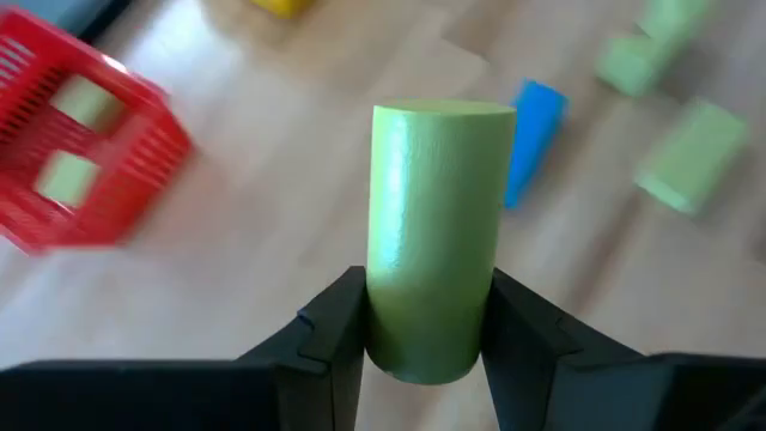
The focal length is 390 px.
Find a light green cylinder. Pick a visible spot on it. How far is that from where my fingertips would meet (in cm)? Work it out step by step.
Where the fingertips would meet: pixel (422, 286), depth ≈ 11.0 cm
Light green cylinder: pixel (443, 139), depth ≈ 7.2 cm
Forward = object depth − fingertip depth = 7.2 − 11.0 = -3.8 cm
Right of the fingertips ≈ 0.1 cm
Down from the fingertips ≈ -3.4 cm
Straight-line distance = √(forward² + right² + down²) = √((-3.8)² + 0.1² + (-3.4)²) = 5.1 cm
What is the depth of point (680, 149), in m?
0.22
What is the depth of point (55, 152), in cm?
28.5
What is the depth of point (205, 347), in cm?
23.9
